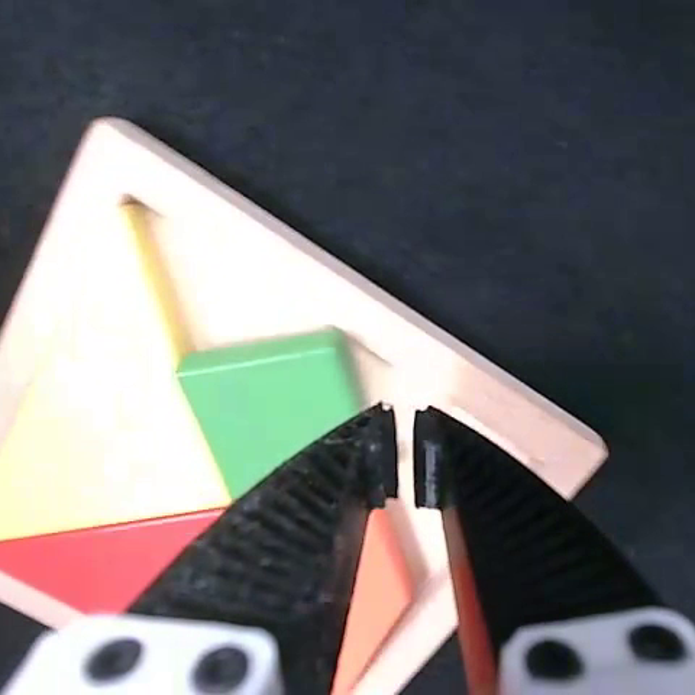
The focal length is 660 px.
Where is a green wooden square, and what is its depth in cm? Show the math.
Position in the image: (265, 398)
Endpoints: (202, 430), (354, 362)
Size in pixels = √((354 − 202)² + (430 − 362)²) = 167 px
True size ≈ 3.8 cm
Depth = focal length × true size / size in pixels = 660 × 3.8 / 167 = 15.0 cm
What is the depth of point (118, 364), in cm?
14.6
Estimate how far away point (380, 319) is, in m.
0.14
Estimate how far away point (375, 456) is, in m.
0.12
